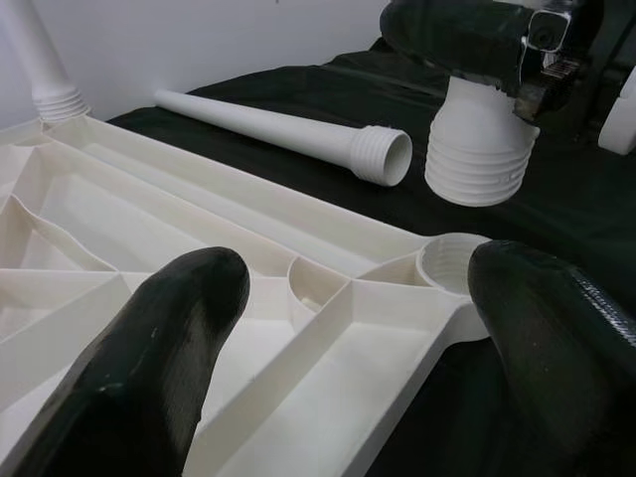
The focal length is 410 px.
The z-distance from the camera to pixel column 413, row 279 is 22.3 centimeters.
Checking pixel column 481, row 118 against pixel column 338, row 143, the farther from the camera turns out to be pixel column 338, row 143.
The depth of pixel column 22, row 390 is 20.1 centimeters.
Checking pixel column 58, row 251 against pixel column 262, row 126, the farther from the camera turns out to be pixel column 262, row 126.
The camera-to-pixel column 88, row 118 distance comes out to 42.2 centimeters.
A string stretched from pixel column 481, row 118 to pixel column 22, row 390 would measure 25.9 centimeters.
